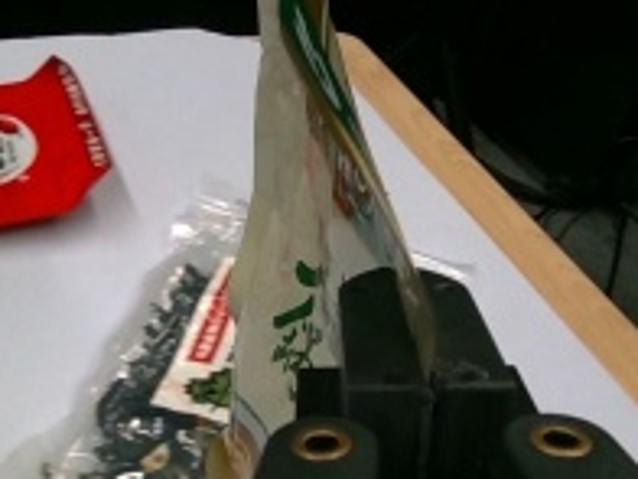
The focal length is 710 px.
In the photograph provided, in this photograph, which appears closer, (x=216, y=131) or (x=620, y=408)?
(x=620, y=408)

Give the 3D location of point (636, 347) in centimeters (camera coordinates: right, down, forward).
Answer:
(21.9, 7.4, 47.7)

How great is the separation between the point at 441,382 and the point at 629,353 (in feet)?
1.451

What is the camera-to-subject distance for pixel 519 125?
1.728 meters

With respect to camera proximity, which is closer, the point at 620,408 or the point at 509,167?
the point at 620,408

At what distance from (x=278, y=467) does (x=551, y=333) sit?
0.424m

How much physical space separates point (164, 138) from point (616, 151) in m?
1.368

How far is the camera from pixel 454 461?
0.078 metres

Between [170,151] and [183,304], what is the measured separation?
16.6 centimetres

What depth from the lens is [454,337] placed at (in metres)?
0.090

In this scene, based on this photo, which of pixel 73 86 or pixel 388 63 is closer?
pixel 73 86

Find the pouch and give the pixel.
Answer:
(301,213)

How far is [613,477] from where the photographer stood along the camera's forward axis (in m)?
0.063

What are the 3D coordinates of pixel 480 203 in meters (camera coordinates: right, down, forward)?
(0.129, -0.028, 0.564)

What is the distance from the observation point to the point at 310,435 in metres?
0.072

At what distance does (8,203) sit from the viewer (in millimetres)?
420

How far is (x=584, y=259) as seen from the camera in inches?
63.46

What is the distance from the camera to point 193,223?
1.526 feet
